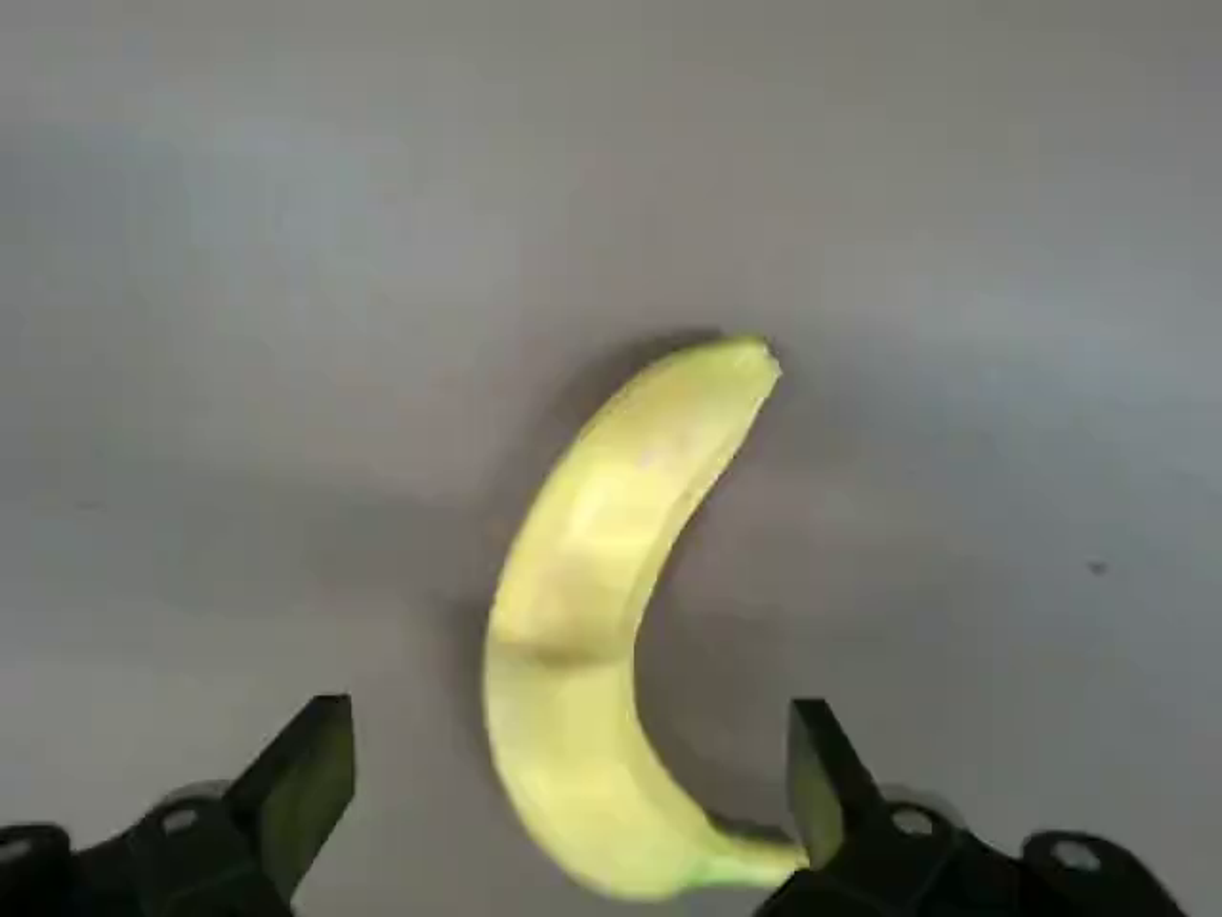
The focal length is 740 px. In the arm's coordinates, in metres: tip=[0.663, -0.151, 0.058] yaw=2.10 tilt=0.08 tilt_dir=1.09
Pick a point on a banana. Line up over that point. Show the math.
Banana: at (571, 650)
Where the gripper would land: (578, 637)
Error right in the image: about -0.002 m
Error up in the image: about -0.003 m
Image right, in the arm's axes = (cos(yaw), sin(yaw)) = (cos(2.10), sin(2.10)) = (-0.505, 0.863)
Image up, in the arm's axes = (-sin(yaw), cos(yaw)) = (-0.863, -0.505)
Move = error right * image right + error up * image up = -0.002 * (-0.505, 0.863) + (-0.003) * (-0.863, -0.505) = (0.004, 0.000) m
New position = tip + move = (0.663, -0.151) + (0.004, 0.000) = (0.667, -0.151) m
Distance to move = sqrt(0.004^2 + 0.000^2) = 0.004 m
Lined up to begin with (within 0.02 m)? 0.004 < 0.02, so yes
